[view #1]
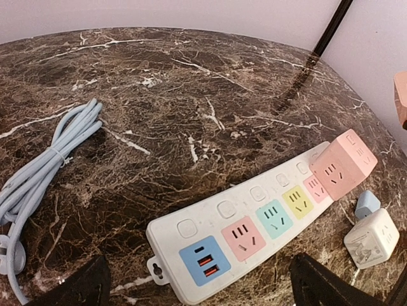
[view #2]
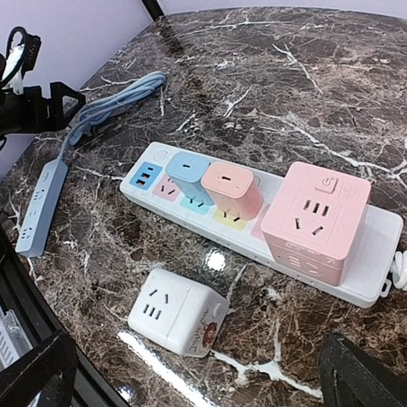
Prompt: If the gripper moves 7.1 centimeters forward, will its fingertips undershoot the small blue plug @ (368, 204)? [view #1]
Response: Yes

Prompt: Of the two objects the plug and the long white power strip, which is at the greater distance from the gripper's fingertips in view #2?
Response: The long white power strip

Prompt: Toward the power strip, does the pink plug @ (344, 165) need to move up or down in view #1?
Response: Down

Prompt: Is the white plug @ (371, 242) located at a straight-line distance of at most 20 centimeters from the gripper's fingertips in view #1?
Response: No

